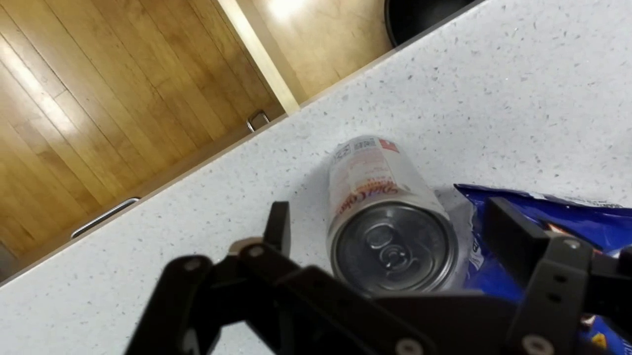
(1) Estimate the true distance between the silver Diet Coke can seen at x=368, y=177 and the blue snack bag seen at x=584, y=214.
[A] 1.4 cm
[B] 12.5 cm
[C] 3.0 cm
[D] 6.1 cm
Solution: B
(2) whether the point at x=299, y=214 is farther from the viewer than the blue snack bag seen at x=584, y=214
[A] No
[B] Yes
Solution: B
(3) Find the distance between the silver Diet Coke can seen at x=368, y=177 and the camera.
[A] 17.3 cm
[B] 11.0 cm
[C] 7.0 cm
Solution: A
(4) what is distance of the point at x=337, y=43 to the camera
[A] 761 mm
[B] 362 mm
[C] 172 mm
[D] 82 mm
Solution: B
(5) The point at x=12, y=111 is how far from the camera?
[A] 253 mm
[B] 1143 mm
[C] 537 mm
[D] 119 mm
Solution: B
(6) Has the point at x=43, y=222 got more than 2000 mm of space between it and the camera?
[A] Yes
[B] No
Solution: B
